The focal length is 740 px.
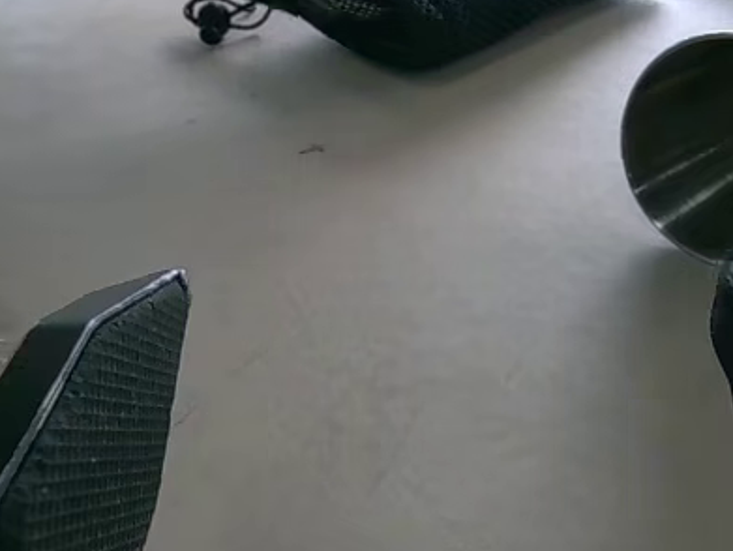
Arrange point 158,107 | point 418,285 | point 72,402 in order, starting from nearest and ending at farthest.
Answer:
point 72,402, point 418,285, point 158,107

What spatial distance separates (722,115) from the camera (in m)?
0.215

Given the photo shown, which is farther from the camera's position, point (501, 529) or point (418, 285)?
point (418, 285)

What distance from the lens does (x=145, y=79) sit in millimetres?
319

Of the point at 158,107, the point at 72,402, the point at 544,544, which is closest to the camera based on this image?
the point at 72,402

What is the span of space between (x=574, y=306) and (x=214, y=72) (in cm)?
19.9

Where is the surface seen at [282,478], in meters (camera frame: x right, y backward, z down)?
(-0.018, -0.162, 0.044)

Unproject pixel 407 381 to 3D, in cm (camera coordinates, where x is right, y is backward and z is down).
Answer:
(1.0, -18.2, 2.6)

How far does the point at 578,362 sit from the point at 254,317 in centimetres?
8.5

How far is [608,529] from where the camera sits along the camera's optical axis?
14.6cm

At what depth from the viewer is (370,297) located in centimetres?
20.6

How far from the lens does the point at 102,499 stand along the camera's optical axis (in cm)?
7.2

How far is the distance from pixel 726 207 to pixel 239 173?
156mm

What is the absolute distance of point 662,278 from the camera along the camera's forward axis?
0.663 feet

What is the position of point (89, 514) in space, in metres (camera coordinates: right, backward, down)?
(-0.026, -0.070, 0.022)

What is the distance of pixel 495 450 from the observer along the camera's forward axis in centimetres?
16.4

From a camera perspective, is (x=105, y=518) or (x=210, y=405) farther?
(x=210, y=405)

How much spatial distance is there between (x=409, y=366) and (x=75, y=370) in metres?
0.123

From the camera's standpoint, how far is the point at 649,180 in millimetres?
212

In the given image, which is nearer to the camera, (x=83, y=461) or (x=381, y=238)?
(x=83, y=461)

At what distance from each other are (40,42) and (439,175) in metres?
0.232

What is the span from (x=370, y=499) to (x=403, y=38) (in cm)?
20.6

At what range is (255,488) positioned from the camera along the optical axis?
160 mm
